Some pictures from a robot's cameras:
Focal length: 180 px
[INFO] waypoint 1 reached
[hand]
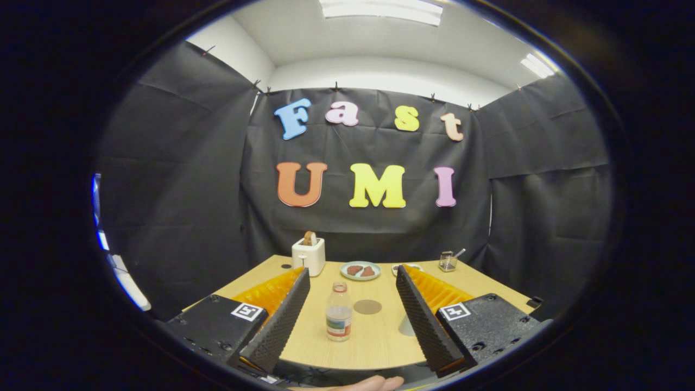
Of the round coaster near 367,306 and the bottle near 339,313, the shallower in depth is the bottle.
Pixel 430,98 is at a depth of 1.196m.
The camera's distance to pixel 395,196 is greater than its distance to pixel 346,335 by 0.761m.
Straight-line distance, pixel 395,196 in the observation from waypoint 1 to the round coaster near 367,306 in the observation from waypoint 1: 0.766m.
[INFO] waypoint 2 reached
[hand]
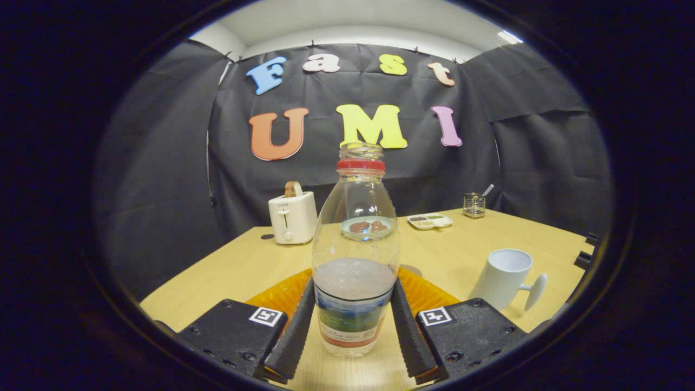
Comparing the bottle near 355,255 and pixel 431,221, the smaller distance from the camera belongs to the bottle near 355,255.
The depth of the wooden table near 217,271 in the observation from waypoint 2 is 0.337m.
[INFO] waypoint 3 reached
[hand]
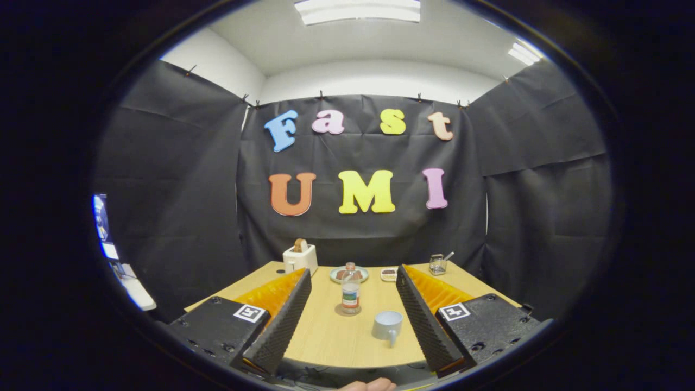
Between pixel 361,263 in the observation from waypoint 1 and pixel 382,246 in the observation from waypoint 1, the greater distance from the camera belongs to pixel 382,246 in the observation from waypoint 1.
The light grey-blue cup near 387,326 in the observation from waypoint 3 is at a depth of 0.328m.
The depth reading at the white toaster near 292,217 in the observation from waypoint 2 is 0.523m.
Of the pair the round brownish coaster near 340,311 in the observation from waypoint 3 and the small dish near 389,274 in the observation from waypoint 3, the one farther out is the small dish.
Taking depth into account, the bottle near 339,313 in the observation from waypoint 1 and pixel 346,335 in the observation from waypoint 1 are 0.115m apart.
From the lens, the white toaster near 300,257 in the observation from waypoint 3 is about 0.767m away.
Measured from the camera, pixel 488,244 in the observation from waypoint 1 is 1.036m away.
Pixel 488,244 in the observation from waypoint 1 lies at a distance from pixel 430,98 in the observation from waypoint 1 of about 1.478m.
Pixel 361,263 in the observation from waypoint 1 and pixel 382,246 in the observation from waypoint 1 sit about 0.213m from each other.
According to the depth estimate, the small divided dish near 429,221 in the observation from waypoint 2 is 0.605m from the camera.
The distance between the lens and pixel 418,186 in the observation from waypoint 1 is 1.096m.
